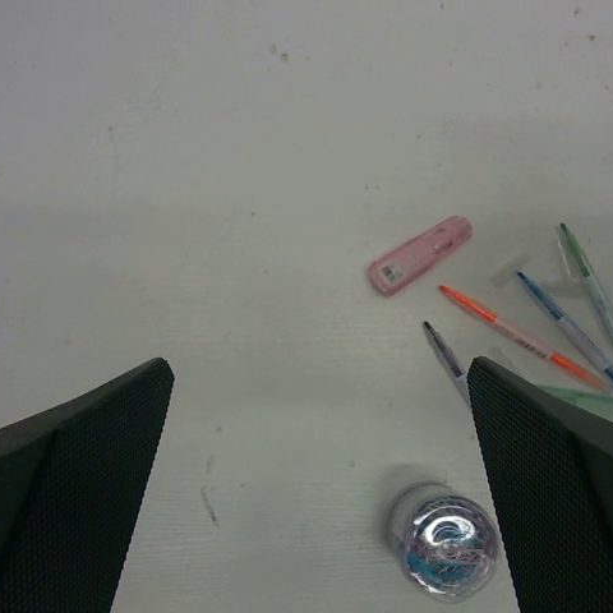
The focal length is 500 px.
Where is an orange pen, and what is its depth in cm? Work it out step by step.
Location: (502, 326)
Edge pixels: (439, 287), (604, 388)
Size in the image = sqrt((604 - 439)^2 + (388 - 287)^2) = 193 px
Actual size: about 14.1 cm
Distance = focal length * actual size / size in the image = 500 * 14.1 / 193 = 36.5 cm
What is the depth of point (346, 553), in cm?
32.4
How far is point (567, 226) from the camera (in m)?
0.38
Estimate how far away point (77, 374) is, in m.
0.33
